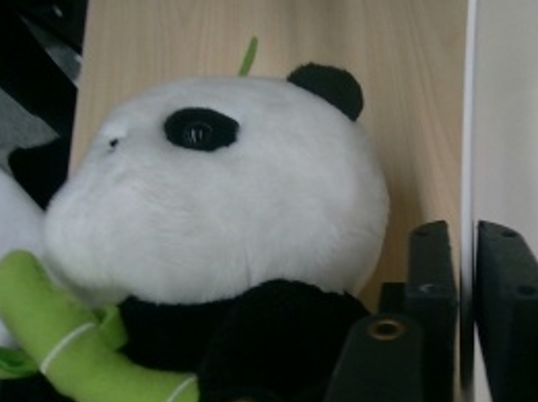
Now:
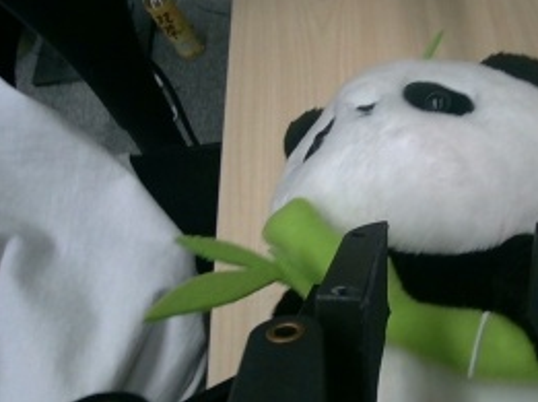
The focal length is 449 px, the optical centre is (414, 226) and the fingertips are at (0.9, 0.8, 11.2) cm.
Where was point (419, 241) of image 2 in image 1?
[154, 292]
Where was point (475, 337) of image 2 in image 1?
out of view
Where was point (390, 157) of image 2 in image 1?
[110, 207]
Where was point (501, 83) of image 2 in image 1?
[284, 106]
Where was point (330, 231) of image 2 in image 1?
[62, 283]
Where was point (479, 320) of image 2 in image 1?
[175, 388]
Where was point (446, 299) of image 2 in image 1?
[164, 360]
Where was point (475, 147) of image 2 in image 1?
[212, 190]
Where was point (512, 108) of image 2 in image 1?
[276, 139]
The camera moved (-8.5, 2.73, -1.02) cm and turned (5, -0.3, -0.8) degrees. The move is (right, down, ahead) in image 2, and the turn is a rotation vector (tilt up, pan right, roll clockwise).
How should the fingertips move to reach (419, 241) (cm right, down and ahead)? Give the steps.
Match in image 1: (154, 292)
Lens distortion: small
Without the rotation = (154, 292) rotated by (-5, 0.3, 0.8) degrees = (152, 329)
Disparity in x = 152 - 419 = -267 px
Pixels from centre = 152 - 414 = -262 px
Depth = (focal length · move right - pixels from centre · move ahead) / disparity = (449 · (-8.5) - (-262) · (-1.02)) / (-267) = (-3816.5 - 267.24) / (-267) = -4083.74 / (-267) = 15.3 cm
Right of the camera = (x - centre x) · depth / focal length = (419 - 414) · 15.3 / 449 = 0.2 cm
Down from the camera = (y - centre y) · depth / focal length = (241 - 226) · 15.3 / 449 = 0.5 cm
From the fingertips = (right, down, depth) - fingertips = (0.2, 0.5, 15.3) - (0.9, 0.8, 11.2) = (-0.7, -0.3, 4.1) cm
Is that point where the fingertips would close? no
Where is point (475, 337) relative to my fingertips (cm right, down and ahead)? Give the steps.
Match in image 1: out of view, so can't triangulate
Depth by eye ≈ 12.6 cm
Right of the camera = (x - centre x) · depth / focal length = (475 - 414) · 12.6 / 449 = 1.7 cm
Down from the camera = (y - centre y) · depth / focal length = (337 - 226) · 12.6 / 449 = 3.1 cm
From the fingertips = (right, down, depth) - fingertips = (1.7, 3.1, 12.6) - (0.9, 0.8, 11.2) = (0.8, 2.3, 1.4) cm
Is that point where the fingertips would close? no
